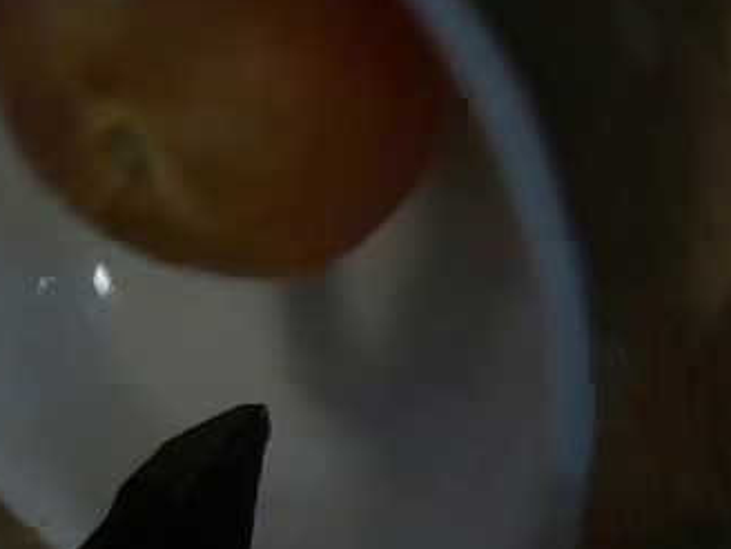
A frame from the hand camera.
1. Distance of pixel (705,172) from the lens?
about 5.1 in
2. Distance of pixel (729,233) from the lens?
about 5.2 in
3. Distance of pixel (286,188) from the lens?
about 4.5 in
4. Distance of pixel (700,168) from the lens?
about 5.1 in
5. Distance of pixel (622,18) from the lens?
about 5.0 in
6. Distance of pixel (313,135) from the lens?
about 4.4 in
